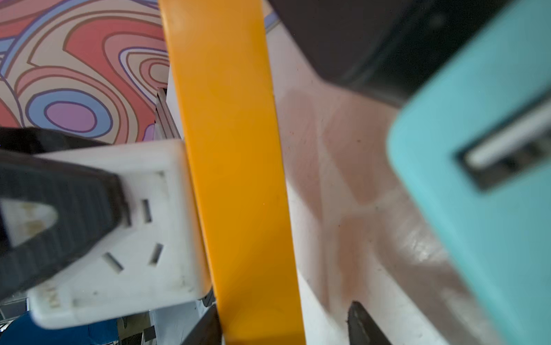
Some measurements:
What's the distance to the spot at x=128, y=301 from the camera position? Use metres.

0.083 m.

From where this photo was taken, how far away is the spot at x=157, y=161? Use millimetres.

84 mm.

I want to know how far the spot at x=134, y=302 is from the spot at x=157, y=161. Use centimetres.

4.7 cm.

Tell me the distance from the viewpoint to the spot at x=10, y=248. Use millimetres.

77 mm.

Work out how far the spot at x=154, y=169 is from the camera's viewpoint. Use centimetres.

8.4 cm.

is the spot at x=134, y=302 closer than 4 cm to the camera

No.

